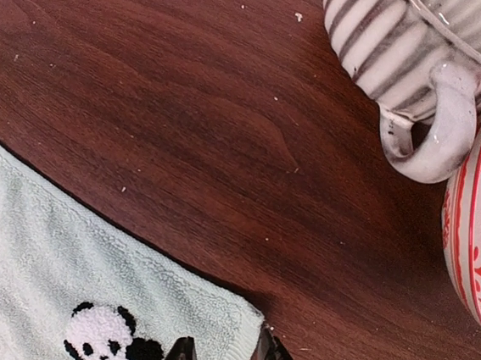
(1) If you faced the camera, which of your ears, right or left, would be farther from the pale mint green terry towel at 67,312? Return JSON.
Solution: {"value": "left"}
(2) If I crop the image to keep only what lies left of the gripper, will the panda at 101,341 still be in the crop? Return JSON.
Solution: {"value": "yes"}
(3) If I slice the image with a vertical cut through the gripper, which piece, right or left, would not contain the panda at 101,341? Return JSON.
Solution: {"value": "right"}
